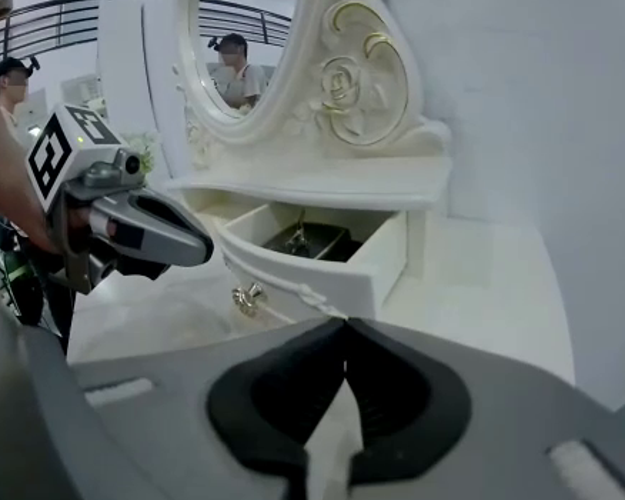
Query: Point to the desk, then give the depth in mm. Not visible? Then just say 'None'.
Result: (490, 275), 168 mm
